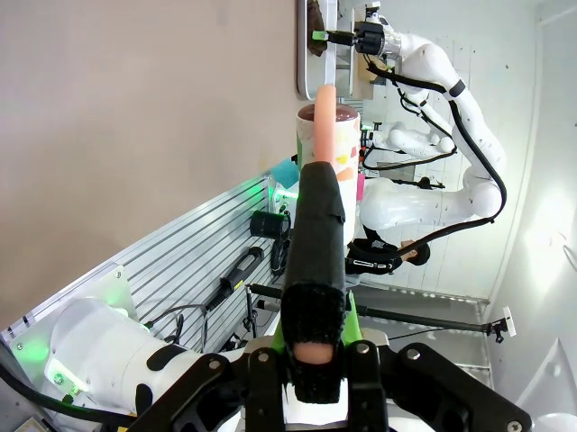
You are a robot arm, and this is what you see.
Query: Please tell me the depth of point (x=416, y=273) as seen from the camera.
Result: 172.0 in or so.
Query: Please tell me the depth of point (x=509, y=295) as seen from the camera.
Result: 134.7 in or so.
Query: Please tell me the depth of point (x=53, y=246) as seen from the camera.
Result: 9.2 in or so.
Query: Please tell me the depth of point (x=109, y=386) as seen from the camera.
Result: 13.0 in or so.
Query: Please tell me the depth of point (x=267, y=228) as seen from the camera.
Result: 37.6 in or so.
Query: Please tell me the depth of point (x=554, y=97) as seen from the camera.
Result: 97.9 in or so.
